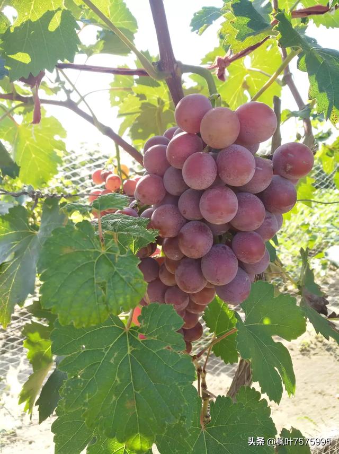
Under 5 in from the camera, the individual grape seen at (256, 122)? no
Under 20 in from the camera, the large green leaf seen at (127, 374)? yes
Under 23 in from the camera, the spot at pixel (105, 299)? yes
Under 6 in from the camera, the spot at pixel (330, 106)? no
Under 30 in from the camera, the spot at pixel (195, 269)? yes
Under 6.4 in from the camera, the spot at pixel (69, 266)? no
